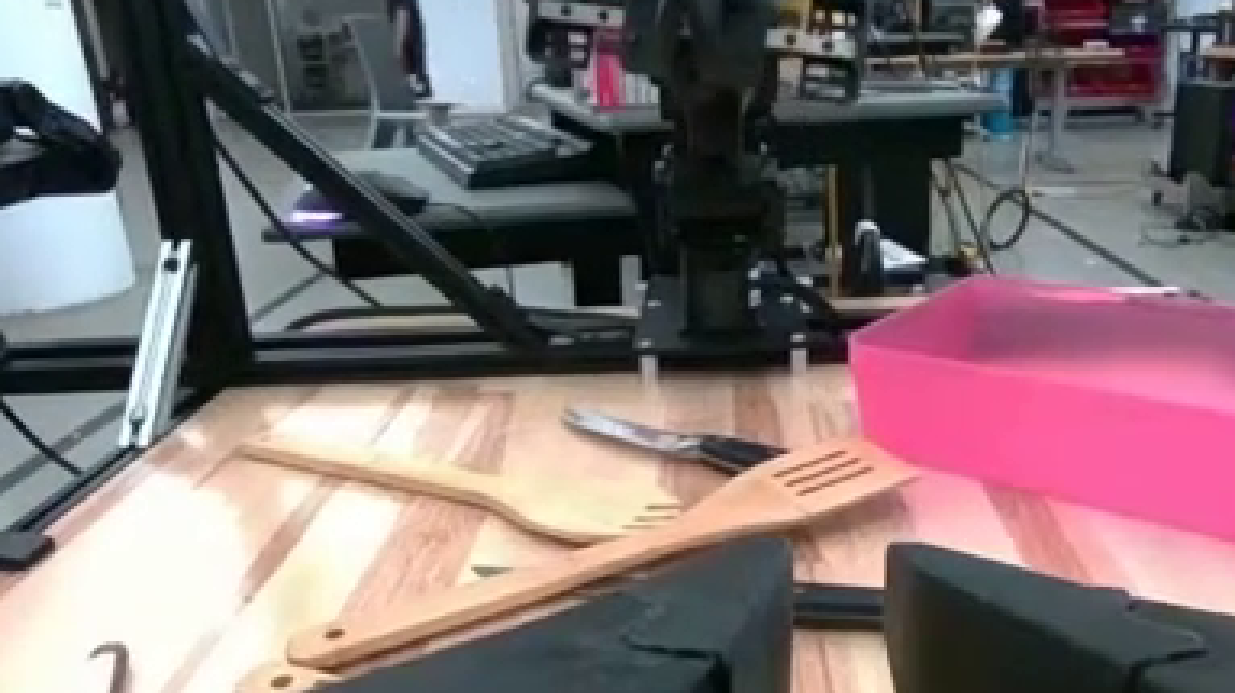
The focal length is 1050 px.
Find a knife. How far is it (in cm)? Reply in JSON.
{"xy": [730, 456], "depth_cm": 60.0}
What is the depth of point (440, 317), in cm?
87.2
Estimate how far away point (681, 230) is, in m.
0.74
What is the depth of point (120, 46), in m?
0.68
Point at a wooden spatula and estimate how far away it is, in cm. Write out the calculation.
Pixel: (823, 478)
Edge pixels: (313, 666), (888, 455)
Apparent size = √((888 - 313)² + (666 - 455)²) = 612 px
Actual size ≈ 30.4 cm
Distance from the camera = focal length × actual size / apparent size = 1050 × 30.4 / 612 = 52.2 cm
